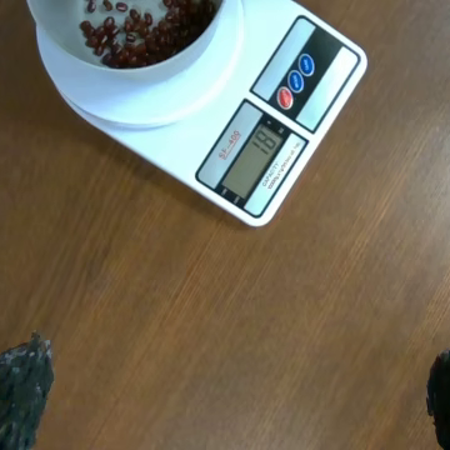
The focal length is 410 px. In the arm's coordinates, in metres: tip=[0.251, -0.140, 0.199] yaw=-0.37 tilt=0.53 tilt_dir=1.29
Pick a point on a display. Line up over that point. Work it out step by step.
Display: at (264, 144)
Spot straight below the gripper: (259, 290)
Gap right in the image ≈ 0.003 m
Gap up in the image ≈ 0.105 m
Image right, in the arm's axes = (cos(yaw), sin(yaw)) = (cos(-0.37), sin(-0.37)) = (0.932, -0.362)
Image up, in the arm's axes = (-sin(yaw), cos(yaw)) = (0.362, 0.932)
Move = gap right · image right + gap up · image up = 0.003 · (0.932, -0.362) + 0.105 · (0.362, 0.932) = (0.041, 0.097) m
Goal = tip + move = (0.251, -0.140) + (0.041, 0.097) = (0.292, -0.043) m
Distance to move = √(0.041² + 0.097²) = 0.105 m
Already lined up (within 0.02 m)? 0.105 ≥ 0.02, so no
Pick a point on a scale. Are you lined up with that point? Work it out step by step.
Scale: at (228, 124)
Spot straight below the gripper: (259, 290)
Gap right in the image ≈ -0.022 m
Gap up in the image ≈ 0.118 m
Image right, in the arm's axes = (cos(yaw), sin(yaw)) = (cos(-0.37), sin(-0.37)) = (0.932, -0.362)
Image up, in the arm's axes = (-sin(yaw), cos(yaw)) = (0.362, 0.932)
Move = gap right · image right + gap up · image up = -0.022 · (0.932, -0.362) + 0.118 · (0.362, 0.932) = (0.022, 0.118) m
Goal = tip + move = (0.251, -0.140) + (0.022, 0.118) = (0.273, -0.022) m
Distance to move = √(0.022² + 0.118²) = 0.120 m
Lined up (within 0.02 m)? 0.120 ≥ 0.02, so no
